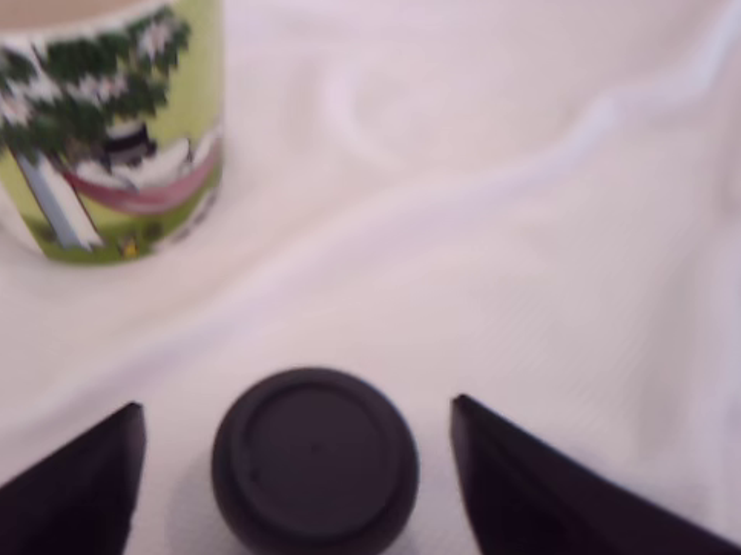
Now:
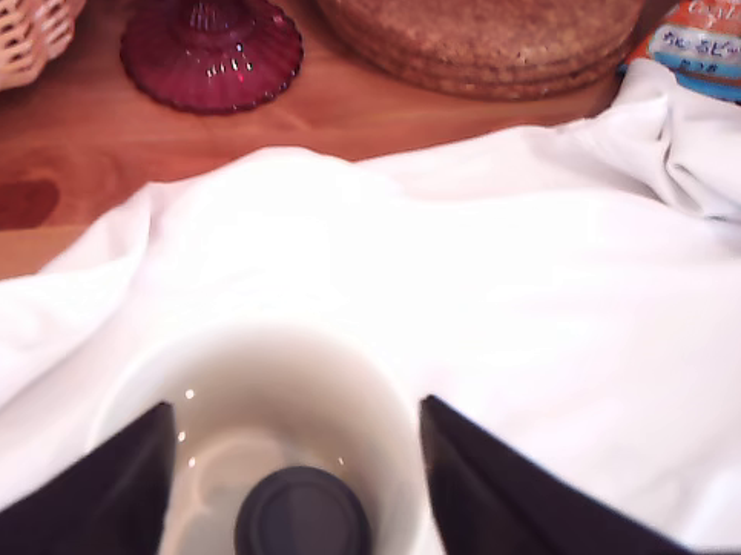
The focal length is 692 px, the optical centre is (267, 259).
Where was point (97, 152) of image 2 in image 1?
out of view
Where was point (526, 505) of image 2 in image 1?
on the gripper
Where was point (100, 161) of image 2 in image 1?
out of view
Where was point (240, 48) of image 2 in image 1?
out of view
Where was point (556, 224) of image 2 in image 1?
out of view
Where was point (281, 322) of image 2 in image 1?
out of view
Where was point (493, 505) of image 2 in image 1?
on the gripper
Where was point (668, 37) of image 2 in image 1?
out of view
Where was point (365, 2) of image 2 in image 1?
out of view
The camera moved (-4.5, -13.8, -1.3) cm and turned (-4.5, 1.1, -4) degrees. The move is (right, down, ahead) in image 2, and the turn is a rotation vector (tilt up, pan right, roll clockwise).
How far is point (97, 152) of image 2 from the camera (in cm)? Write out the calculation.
Match in image 1: out of view, so can't triangulate
Estimated depth ≈ 32.0 cm
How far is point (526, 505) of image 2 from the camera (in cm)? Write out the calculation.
Match in image 1: it moves with the camera, so can't triangulate
Estimated depth ≈ 8.8 cm
